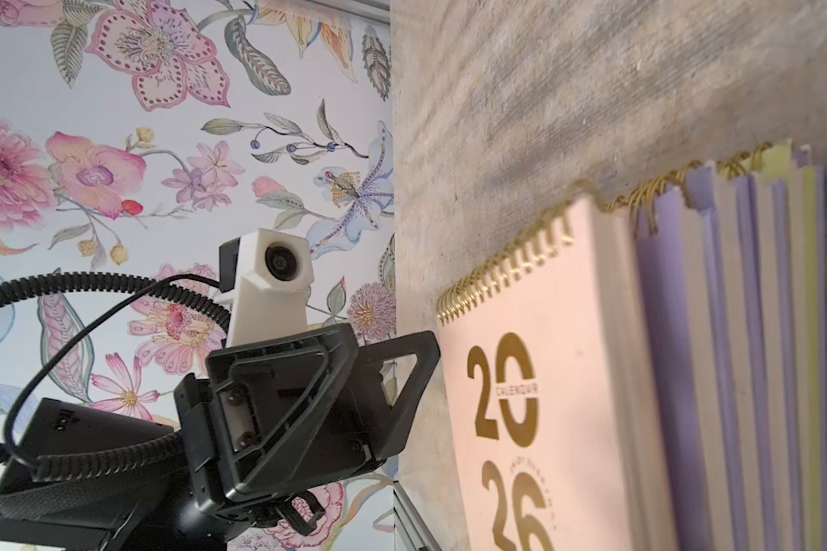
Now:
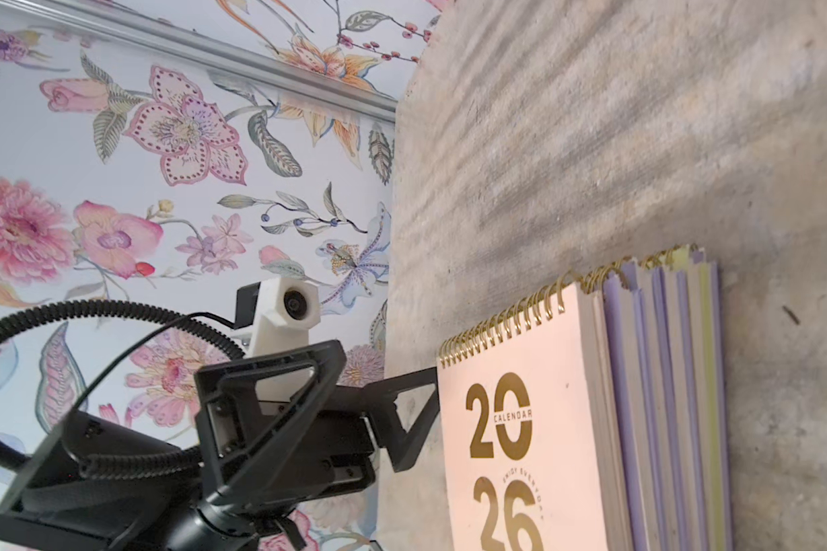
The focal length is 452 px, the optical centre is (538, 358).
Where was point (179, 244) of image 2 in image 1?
[165, 178]
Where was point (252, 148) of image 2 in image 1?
[232, 62]
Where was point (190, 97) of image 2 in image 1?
[155, 3]
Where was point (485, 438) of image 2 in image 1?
[489, 414]
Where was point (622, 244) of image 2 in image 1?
[673, 150]
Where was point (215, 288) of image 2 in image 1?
[210, 224]
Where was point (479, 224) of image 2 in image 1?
[487, 138]
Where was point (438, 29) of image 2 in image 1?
out of view
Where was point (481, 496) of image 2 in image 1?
[489, 484]
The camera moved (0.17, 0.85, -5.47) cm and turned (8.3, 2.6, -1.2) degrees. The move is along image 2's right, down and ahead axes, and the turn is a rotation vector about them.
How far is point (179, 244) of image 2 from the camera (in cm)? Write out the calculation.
In image 1: (165, 178)
Lens distortion: small, but non-square pixels can throw off triangulation
Depth ≈ 68.5 cm
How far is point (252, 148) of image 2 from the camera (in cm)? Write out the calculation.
In image 1: (232, 62)
Lens distortion: small, but non-square pixels can throw off triangulation
Depth ≈ 73.4 cm
